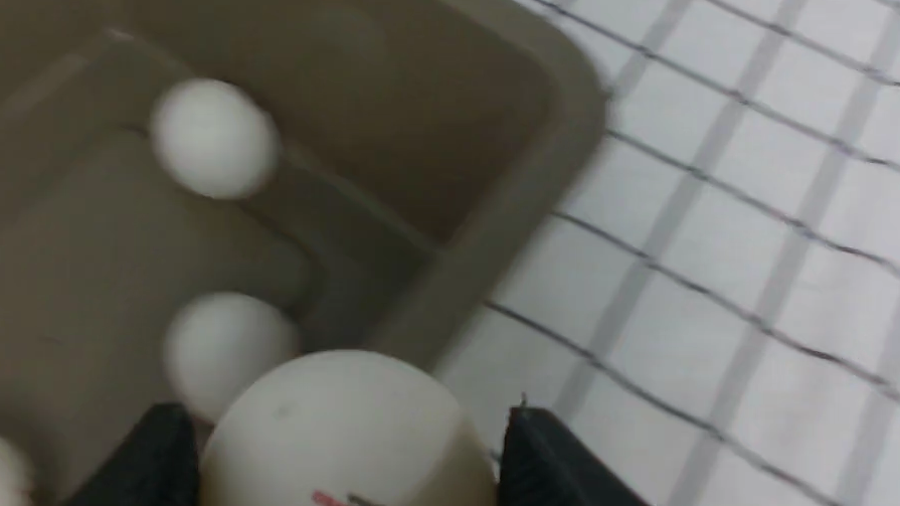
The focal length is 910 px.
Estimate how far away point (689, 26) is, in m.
0.41
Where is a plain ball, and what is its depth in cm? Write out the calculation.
Position in the image: (212, 129)
Edge pixels: (166, 93), (260, 187)
Span in the image = √((260 - 166)² + (187 - 93)²) = 133 px
Real span ≈ 4.7 cm
Depth = focal length × real span / span in the image = 910 × 4.7 / 133 = 32.2 cm
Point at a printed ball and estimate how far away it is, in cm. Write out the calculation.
Position in the image: (347, 471)
Edge pixels: (201, 475), (493, 475)
Span in the image = 493 - 201 = 292 px
Real span ≈ 3.7 cm
Depth = focal length × real span / span in the image = 910 × 3.7 / 292 = 11.5 cm
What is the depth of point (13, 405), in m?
0.29
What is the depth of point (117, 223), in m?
0.32
